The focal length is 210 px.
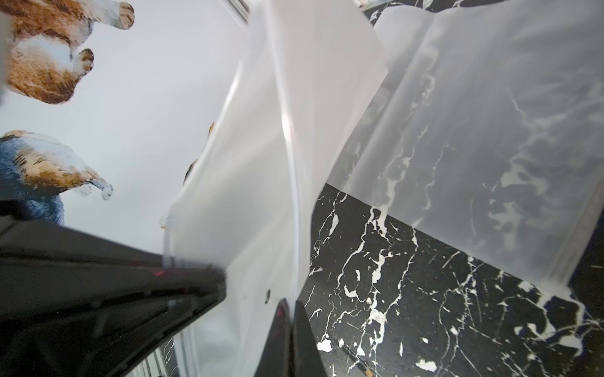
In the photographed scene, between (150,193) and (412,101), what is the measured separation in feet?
1.815

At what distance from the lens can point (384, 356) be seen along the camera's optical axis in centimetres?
19.7

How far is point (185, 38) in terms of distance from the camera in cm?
46.0

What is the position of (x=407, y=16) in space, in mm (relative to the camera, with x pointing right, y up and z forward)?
(163, 232, 300)

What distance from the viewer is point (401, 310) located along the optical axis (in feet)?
0.657

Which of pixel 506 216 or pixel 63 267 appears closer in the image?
pixel 63 267

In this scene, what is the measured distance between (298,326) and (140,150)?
53.0cm

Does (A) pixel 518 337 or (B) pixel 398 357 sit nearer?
(A) pixel 518 337

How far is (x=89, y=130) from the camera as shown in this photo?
40.2 cm

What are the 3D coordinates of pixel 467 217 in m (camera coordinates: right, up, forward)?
(0.158, -0.023, 0.191)

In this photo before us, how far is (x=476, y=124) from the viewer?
20.9 cm

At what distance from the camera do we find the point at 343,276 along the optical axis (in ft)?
0.798

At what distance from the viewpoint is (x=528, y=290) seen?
15.7 cm

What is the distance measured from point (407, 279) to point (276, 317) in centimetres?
17.4

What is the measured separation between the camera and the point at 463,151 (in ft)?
0.686

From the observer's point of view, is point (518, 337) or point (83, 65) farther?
point (83, 65)

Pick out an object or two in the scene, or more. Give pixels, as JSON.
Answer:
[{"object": "bag", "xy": [261, 156]}]

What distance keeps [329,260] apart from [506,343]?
0.156m
